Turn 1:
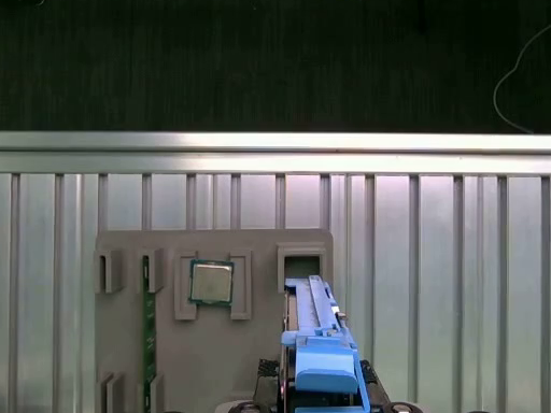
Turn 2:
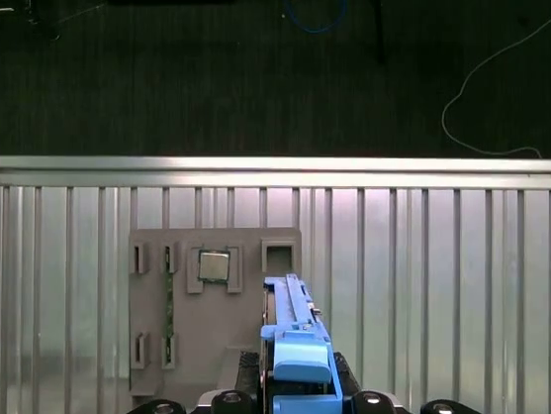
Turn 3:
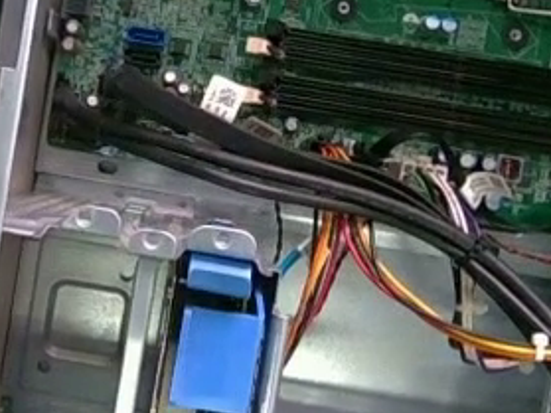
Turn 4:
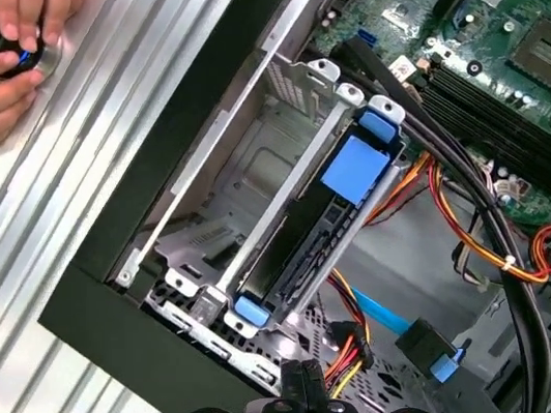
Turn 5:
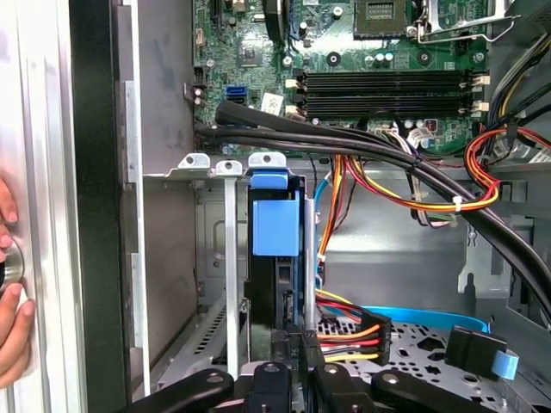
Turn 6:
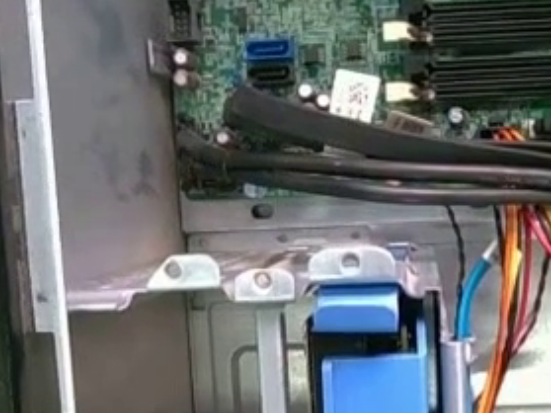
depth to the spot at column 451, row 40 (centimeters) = 28
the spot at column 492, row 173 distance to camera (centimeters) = 22
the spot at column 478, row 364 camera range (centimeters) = 30
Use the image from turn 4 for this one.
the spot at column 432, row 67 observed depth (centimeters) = 30
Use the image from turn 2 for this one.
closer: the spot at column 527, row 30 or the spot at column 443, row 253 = spot at column 443, row 253
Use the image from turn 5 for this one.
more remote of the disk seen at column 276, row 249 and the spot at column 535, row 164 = spot at column 535, row 164
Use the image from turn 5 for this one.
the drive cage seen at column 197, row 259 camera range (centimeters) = 32
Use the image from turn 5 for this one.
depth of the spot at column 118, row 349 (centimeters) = 15
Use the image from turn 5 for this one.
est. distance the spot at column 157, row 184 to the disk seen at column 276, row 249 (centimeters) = 11
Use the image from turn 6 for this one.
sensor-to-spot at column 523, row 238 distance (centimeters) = 23
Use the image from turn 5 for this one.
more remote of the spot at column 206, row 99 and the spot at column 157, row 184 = spot at column 206, row 99
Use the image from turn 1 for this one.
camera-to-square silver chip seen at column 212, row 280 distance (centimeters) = 36
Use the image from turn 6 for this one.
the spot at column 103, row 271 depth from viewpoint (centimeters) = 24
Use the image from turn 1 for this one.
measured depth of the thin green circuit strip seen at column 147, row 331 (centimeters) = 36
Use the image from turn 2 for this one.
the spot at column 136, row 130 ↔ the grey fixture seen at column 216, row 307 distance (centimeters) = 97
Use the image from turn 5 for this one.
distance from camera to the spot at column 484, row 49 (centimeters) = 28
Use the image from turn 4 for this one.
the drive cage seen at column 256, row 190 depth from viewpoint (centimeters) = 35
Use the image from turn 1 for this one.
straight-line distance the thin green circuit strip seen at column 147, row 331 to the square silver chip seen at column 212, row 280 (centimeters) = 7
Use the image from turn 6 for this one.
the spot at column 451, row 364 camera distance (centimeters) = 16
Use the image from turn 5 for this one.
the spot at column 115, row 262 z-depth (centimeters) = 15
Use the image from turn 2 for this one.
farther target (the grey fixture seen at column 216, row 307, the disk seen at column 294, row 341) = grey fixture
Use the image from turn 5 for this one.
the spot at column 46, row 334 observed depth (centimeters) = 34
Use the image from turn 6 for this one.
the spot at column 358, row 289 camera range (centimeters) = 16
